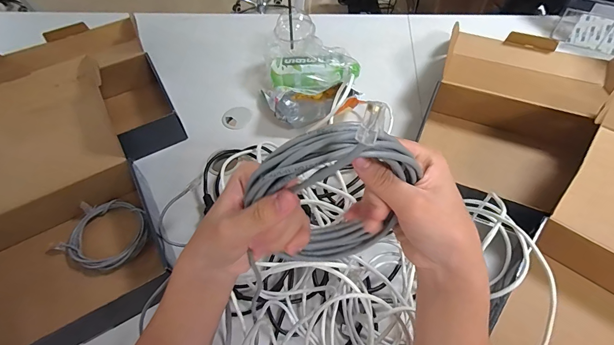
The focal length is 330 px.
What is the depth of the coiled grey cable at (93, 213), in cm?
56.2
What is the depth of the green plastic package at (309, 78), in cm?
73.5
